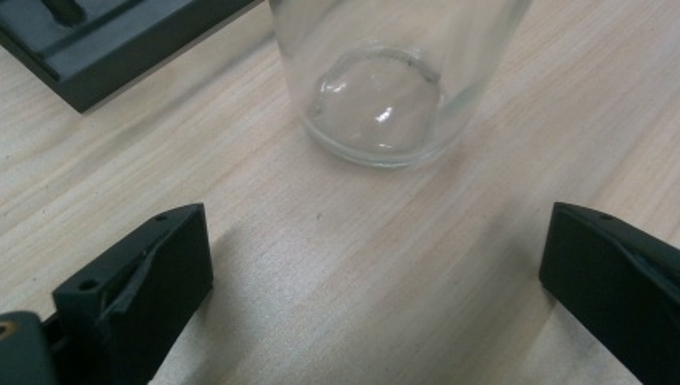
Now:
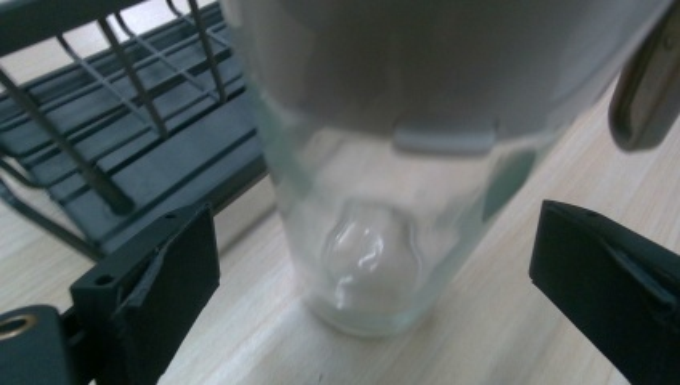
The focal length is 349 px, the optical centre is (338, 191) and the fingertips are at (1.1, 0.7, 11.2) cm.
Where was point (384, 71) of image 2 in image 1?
out of view
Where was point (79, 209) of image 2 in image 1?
[13, 15]
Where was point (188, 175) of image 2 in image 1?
out of view
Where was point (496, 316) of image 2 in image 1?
[539, 156]
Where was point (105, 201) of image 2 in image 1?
[46, 8]
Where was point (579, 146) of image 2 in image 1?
out of view
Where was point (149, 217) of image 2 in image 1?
[107, 32]
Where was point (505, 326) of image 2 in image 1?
[551, 166]
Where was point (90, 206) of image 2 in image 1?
[28, 12]
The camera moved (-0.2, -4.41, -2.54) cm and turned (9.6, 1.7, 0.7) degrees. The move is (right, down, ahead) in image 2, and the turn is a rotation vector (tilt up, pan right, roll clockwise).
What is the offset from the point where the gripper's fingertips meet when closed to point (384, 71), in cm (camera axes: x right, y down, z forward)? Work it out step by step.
In image 1: out of view, so can't triangulate
Depth by eye ~ 7.8 cm
Right of the camera = (x - centre x) * depth / focal length = (384 - 338) * 7.8 / 349 = 1.0 cm
Down from the camera = (y - centre y) * depth / focal length = (71 - 191) * 7.8 / 349 = -2.7 cm
From the fingertips = (right, down, depth) - fingertips = (1.0, -2.7, 7.8) - (1.1, 0.7, 11.2) = (-0.1, -3.4, -3.4) cm
Between the fingers? no
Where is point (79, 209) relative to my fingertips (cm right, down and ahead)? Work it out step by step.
In image 1: (13, 15)
Lens distortion: small
Without the rotation = (13, 15) rotated by (-9.6, -1.7, -0.7) degrees = (14, 83)
Shift in y = 83 - 209 = -126 px
Pixels from centre = 83 - 191 = -108 px
Depth = (focal length * move down - pixels from centre * move ahead) / shift = (349 * (-4.41) - (-108) * (-2.54)) / (-126) = (-1539.09 - 274.32) / (-126) = -1813.41 / (-126) = 14.4 cm
Right of the camera = (x - centre x) * depth / focal length = (79 - 338) * 14.4 / 349 = -10.7 cm
Down from the camera = (y - centre y) * depth / focal length = (209 - 191) * 14.4 / 349 = 0.7 cm
From the fingertips = (right, down, depth) - fingertips = (-10.7, 0.7, 14.4) - (1.1, 0.7, 11.2) = (-11.8, 0.0, 3.2) cm
Between the fingers? no
